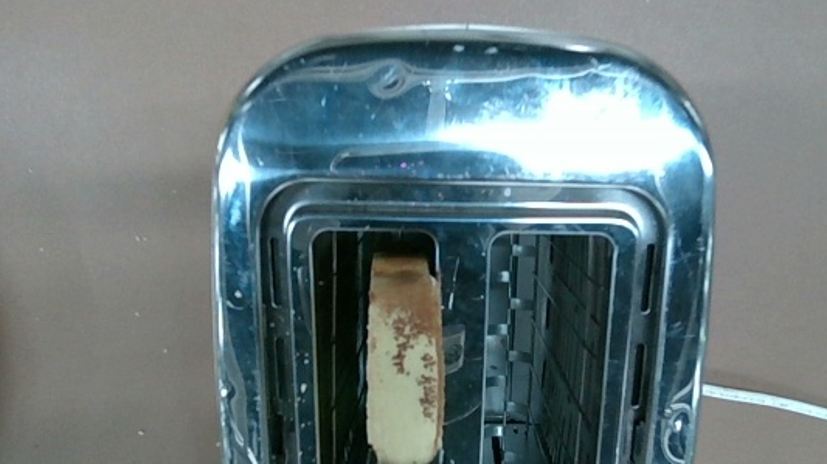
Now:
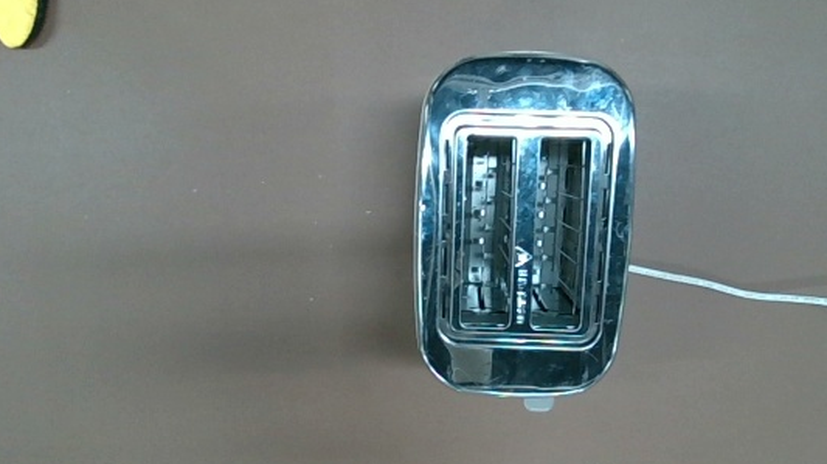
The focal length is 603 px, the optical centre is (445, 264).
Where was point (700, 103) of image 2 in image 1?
[780, 109]
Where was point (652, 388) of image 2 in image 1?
out of view
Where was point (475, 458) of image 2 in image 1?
out of view
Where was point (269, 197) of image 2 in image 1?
[55, 277]
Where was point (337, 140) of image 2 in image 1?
[161, 180]
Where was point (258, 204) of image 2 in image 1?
[38, 287]
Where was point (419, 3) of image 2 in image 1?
out of view
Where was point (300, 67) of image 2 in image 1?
[86, 55]
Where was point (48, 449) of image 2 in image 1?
out of view
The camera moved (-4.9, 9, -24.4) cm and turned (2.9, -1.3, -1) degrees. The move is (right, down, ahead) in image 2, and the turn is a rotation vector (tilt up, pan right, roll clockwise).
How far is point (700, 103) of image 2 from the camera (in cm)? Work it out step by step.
In image 1: (780, 109)
Lens distortion: small
Without the rotation = (780, 109) rotated by (-2.9, 1.3, 1) degrees = (797, 145)
Disparity in x = 797 - 700 = 97 px
Pixels from centre = 797 - 445 = 352 px
Depth = (focal length * move right - pixels from centre * move ahead) / disparity = (603 * (-4.9) - 352 * (-24.4)) / 97 = (-2954.7 - (-8588.8)) / 97 = 5634.1 / 97 = 58.1 cm
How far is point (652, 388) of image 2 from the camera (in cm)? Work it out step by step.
In image 1: out of view, so can't triangulate
Estimated depth ≈ 63.2 cm
